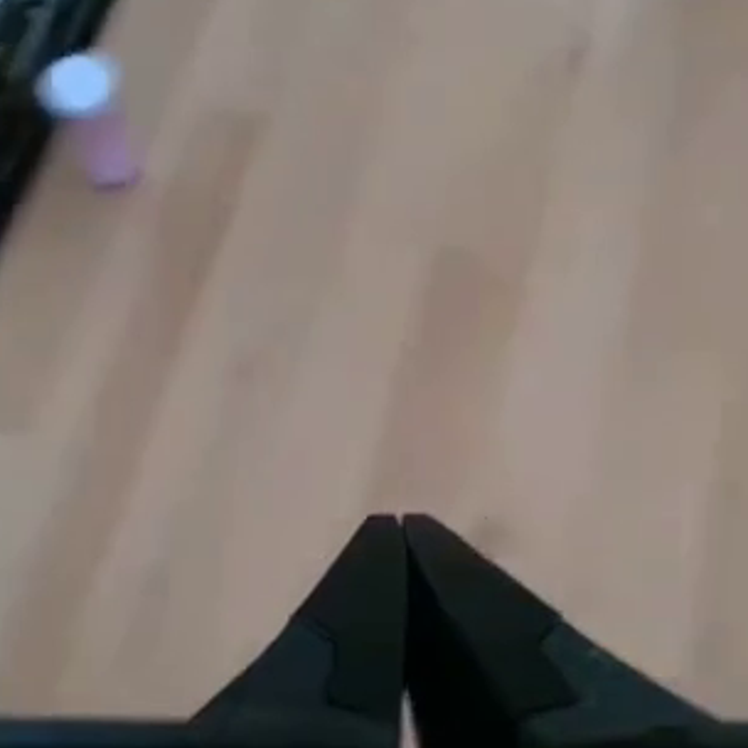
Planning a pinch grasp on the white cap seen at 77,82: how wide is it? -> 0.032 metres
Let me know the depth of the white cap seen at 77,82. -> 0.317 metres
